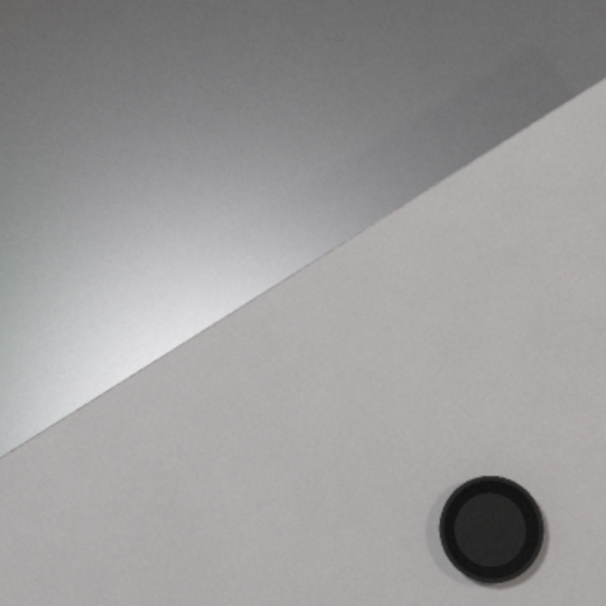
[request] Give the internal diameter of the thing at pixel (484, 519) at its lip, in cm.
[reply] 6.5
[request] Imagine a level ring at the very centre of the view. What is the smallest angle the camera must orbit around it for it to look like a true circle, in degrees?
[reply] 14
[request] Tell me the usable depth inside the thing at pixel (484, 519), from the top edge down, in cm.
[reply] 1.1
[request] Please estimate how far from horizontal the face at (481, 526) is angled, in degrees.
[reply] 0
